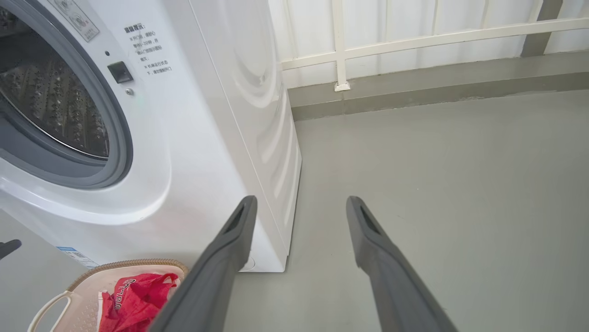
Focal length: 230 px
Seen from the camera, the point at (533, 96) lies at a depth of 835 millimeters.
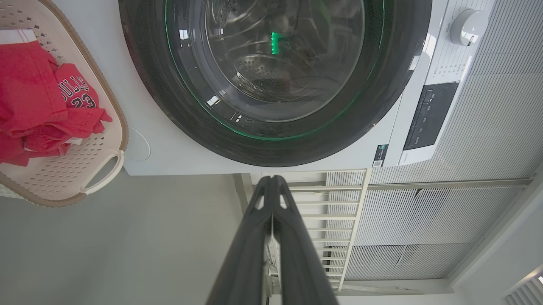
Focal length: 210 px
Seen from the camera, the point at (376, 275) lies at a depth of 2229 millimeters.
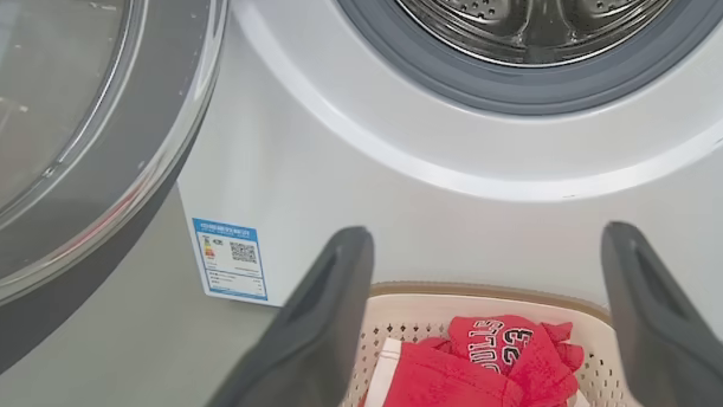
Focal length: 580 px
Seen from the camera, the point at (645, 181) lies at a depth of 448 millimeters.
